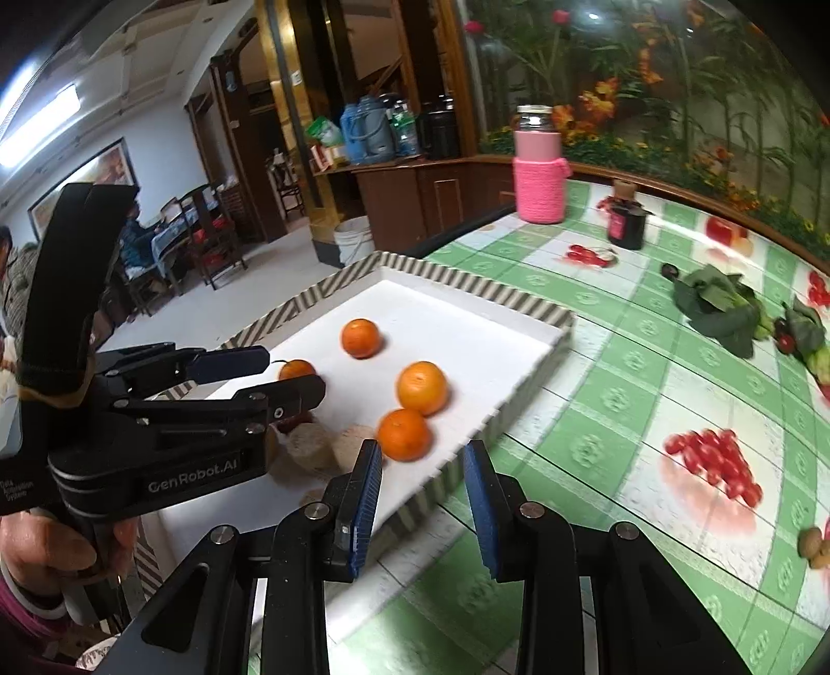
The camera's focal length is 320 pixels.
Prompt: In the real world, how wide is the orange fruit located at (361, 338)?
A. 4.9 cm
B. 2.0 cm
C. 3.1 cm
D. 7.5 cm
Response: C

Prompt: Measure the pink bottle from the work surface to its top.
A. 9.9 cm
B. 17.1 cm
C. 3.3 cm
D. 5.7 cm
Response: B

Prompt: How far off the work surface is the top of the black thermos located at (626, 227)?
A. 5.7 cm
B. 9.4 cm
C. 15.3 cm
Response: A

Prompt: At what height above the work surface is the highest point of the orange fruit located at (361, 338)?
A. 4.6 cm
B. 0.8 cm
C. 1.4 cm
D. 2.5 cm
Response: D

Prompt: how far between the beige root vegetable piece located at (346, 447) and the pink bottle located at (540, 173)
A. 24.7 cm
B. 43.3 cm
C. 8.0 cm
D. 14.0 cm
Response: B

